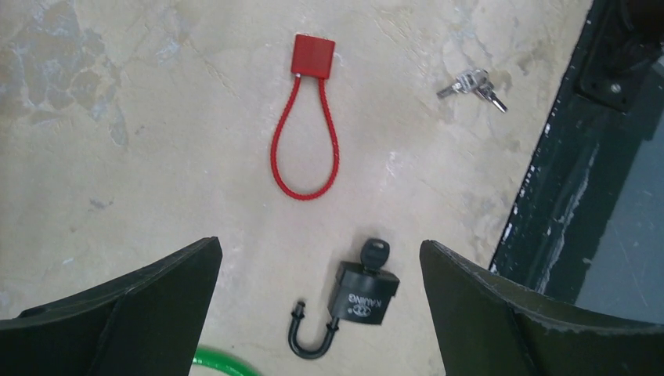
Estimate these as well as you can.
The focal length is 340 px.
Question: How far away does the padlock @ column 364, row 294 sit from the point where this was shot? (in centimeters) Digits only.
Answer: 30.0

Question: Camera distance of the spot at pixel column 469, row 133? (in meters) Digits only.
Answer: 0.331

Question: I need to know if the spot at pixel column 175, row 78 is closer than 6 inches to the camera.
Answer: No

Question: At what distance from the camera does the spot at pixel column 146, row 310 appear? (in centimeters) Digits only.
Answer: 8.9

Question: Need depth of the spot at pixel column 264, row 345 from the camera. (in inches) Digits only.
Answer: 12.5

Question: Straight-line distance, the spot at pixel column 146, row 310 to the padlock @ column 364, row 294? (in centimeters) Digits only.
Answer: 23.2

